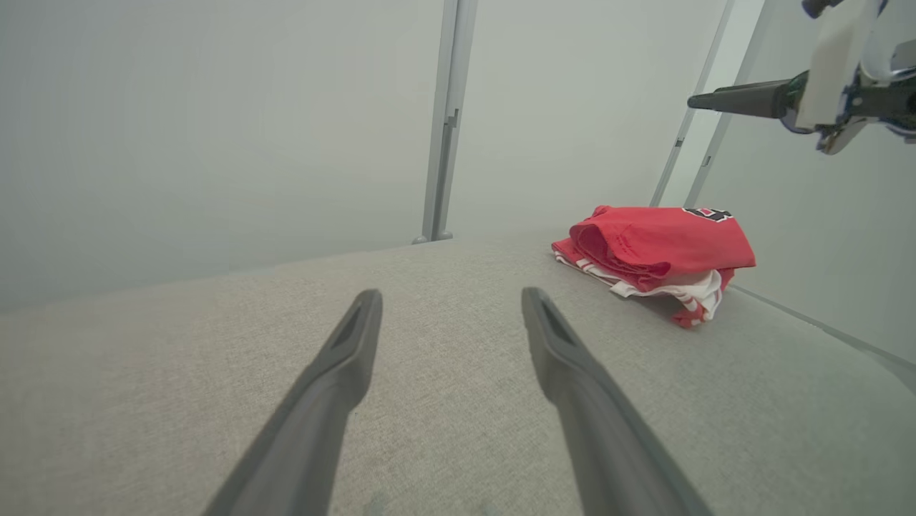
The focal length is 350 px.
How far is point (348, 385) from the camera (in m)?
0.07
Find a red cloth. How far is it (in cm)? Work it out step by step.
Location: (653, 244)
Edge pixels: (553, 246), (752, 252)
Apparent span = sqrt((752 - 553)^2 + (252 - 246)^2) = 199 px
True span: about 20.9 cm
Depth = focal length * true span / apparent span = 350 * 20.9 / 199 = 36.8 cm
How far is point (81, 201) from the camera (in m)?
0.40
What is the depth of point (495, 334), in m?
0.26
